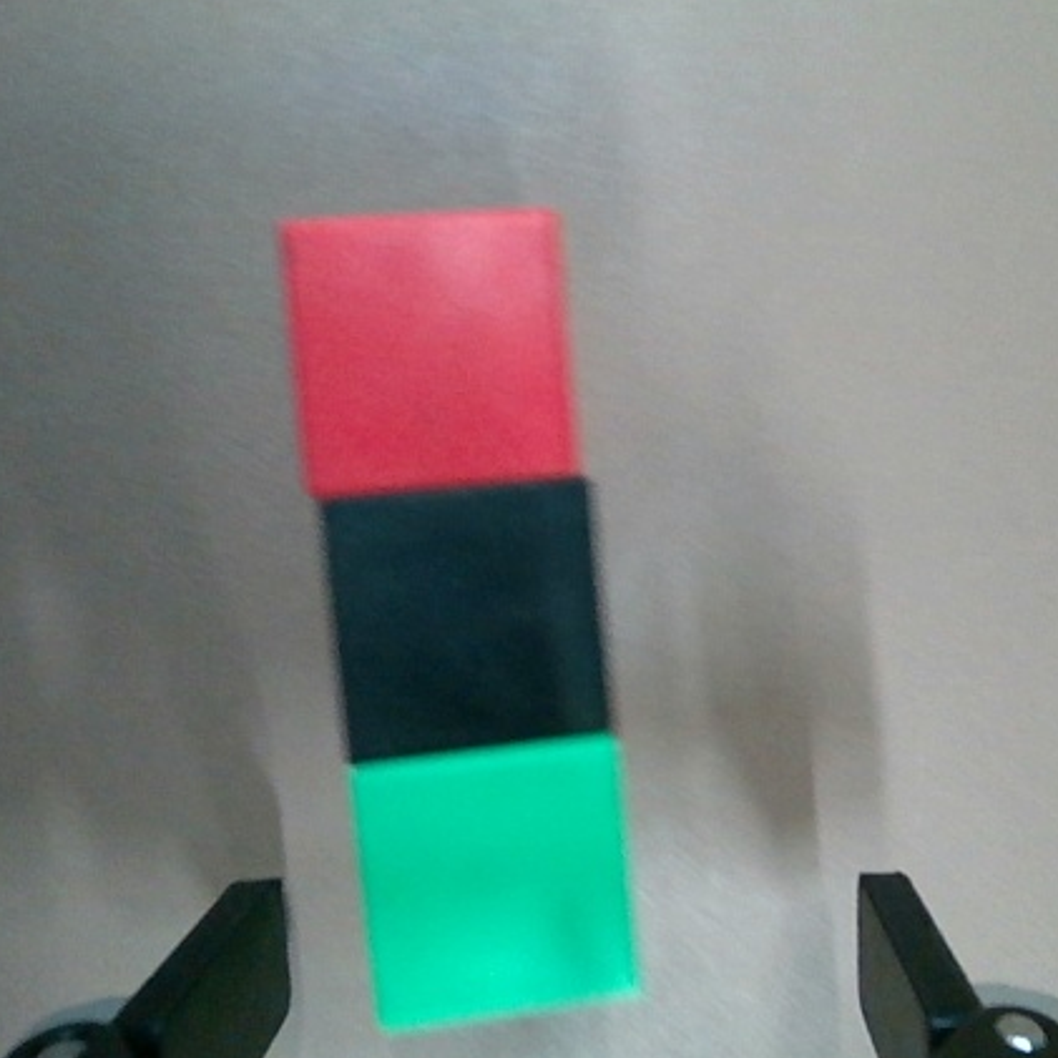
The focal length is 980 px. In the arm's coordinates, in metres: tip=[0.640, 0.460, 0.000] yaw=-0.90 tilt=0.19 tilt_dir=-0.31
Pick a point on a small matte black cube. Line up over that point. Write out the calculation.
Small matte black cube: at (466, 591)
Spot straight below the gripper: (573, 893)
Offset right in the picture: about -0.016 m
Offset up in the picture: about 0.054 m
Picture right, in the arm's axes = (cos(yaw), sin(yaw)) = (cos(-0.90), sin(-0.90)) = (0.622, -0.783)
Picture up, in the arm's axes = (-sin(yaw), cos(yaw)) = (0.783, 0.622)
Move = offset right * picture right + offset up * picture up = -0.016 * (0.622, -0.783) + 0.054 * (0.783, 0.622) = (0.032, 0.046) m
New position = tip + move = (0.640, 0.460) + (0.032, 0.046) = (0.672, 0.506) m
Distance to move = sqrt(0.032^2 + 0.046^2) = 0.056 m
Lined up to begin with (within 0.02 m)? 0.056 >= 0.02, so no
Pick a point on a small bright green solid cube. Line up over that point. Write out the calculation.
Small bright green solid cube: at (493, 848)
Spot straight below the gripper: (573, 893)
Offset right in the picture: about -0.013 m
Offset up in the picture: about 0.021 m
Picture right, in the arm's axes = (cos(yaw), sin(yaw)) = (cos(-0.90), sin(-0.90)) = (0.622, -0.783)
Picture up, in the arm's axes = (-sin(yaw), cos(yaw)) = (0.783, 0.622)
Move = offset right * picture right + offset up * picture up = -0.013 * (0.622, -0.783) + 0.021 * (0.783, 0.622) = (0.008, 0.023) m
New position = tip + move = (0.640, 0.460) + (0.008, 0.023) = (0.648, 0.483) m
Distance to move = sqrt(0.008^2 + 0.023^2) = 0.024 m
Lined up to begin with (within 0.02 m)? 0.024 >= 0.02, so no
